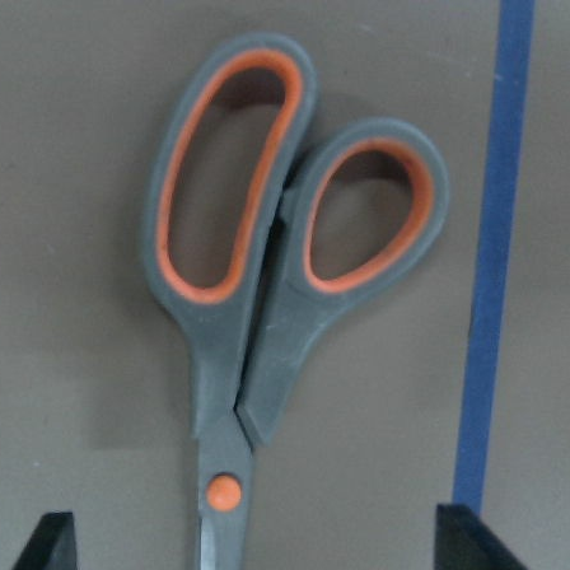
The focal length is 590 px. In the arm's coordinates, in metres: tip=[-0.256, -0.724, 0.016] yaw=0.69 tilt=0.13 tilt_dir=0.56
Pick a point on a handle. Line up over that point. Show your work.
Handle: at (211, 314)
Going straight down, the gripper lands at: (246, 508)
Gap right in the image ≈ -0.009 m
Gap up in the image ≈ 0.057 m
Image right, in the arm's axes = (cos(yaw), sin(yaw)) = (cos(0.69), sin(0.69)) = (0.771, 0.637)
Image up, in the arm's axes = (-sin(yaw), cos(yaw)) = (-0.637, 0.771)
Move = gap right × image right + gap up × image up = -0.009 × (0.771, 0.637) + 0.057 × (-0.637, 0.771) = (-0.043, 0.038) m
New position = tip + move = (-0.256, -0.724) + (-0.043, 0.038) = (-0.299, -0.686) m
Length of the move = √((-0.043)² + 0.038²) = 0.057 m
Lined up already (within 0.02 m)? 0.057 ≥ 0.02, so no
